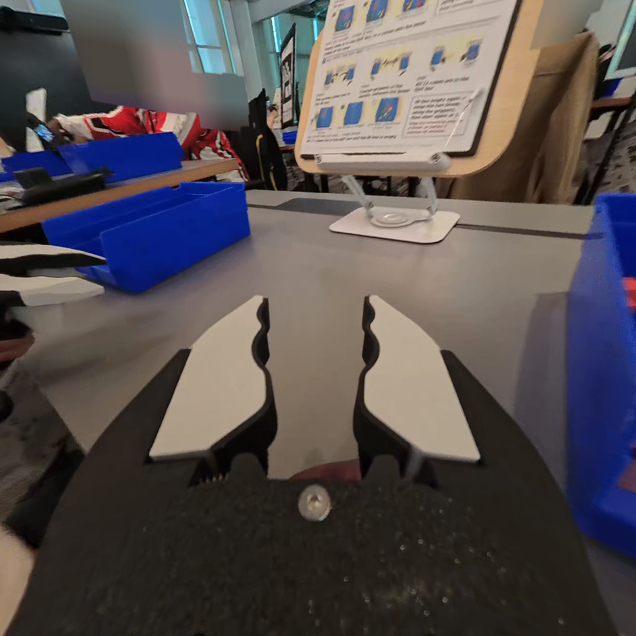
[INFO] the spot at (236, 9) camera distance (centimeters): 482.7
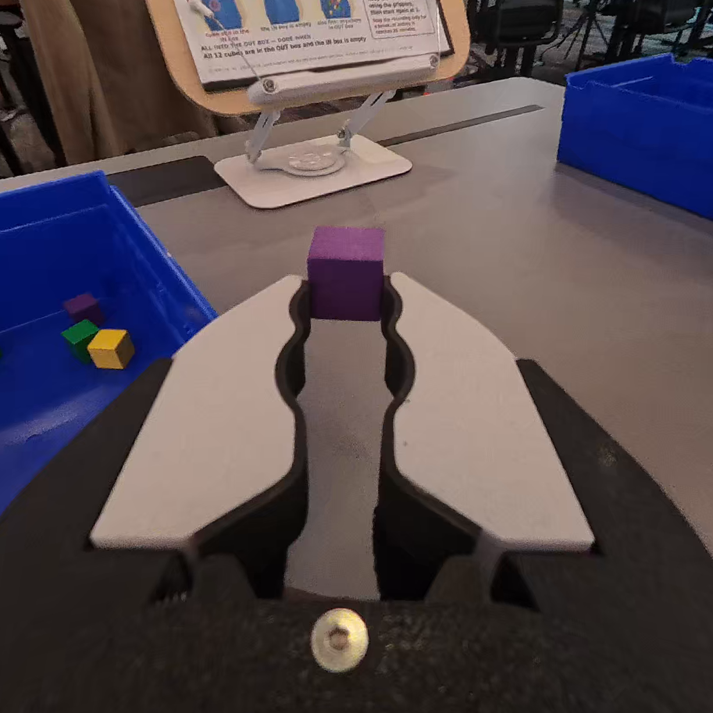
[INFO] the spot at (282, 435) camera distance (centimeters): 7.9
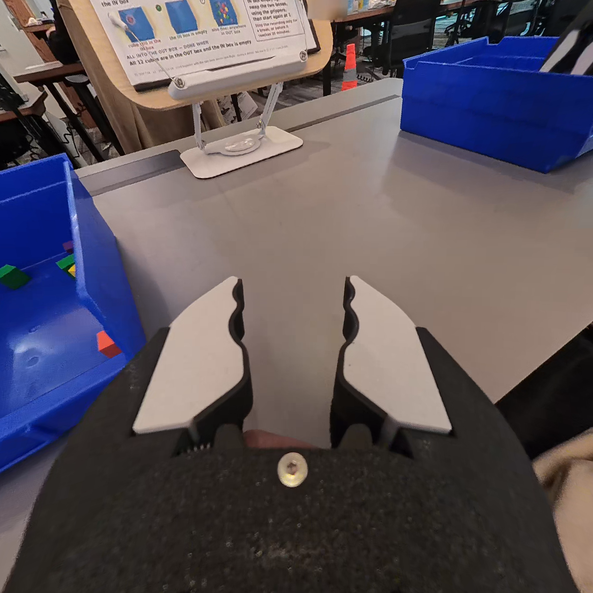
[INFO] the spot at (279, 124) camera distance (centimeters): 59.4
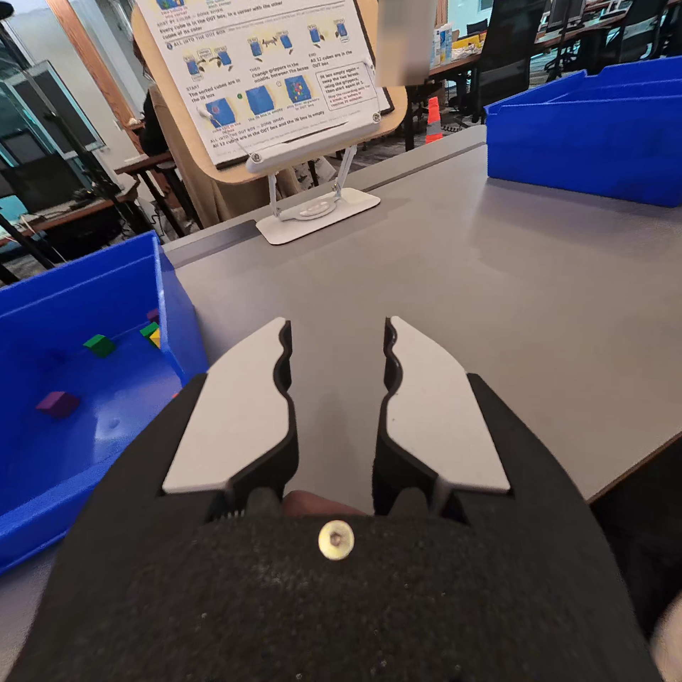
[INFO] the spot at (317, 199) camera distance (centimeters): 62.5
